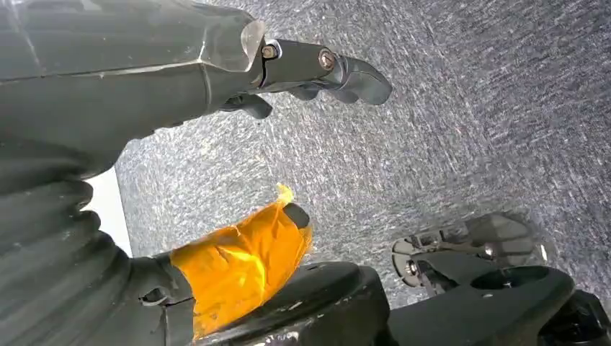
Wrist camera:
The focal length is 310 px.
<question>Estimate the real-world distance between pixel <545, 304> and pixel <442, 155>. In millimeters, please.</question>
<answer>around 352 millimeters</answer>
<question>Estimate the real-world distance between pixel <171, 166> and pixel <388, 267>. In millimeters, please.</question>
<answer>around 629 millimeters</answer>
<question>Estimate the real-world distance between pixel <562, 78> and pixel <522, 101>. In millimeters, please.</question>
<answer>around 48 millimeters</answer>
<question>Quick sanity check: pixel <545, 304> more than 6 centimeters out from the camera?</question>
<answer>yep</answer>
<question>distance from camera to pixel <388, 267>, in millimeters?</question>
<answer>around 500 millimeters</answer>
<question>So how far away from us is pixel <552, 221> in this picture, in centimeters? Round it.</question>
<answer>around 38 centimeters</answer>
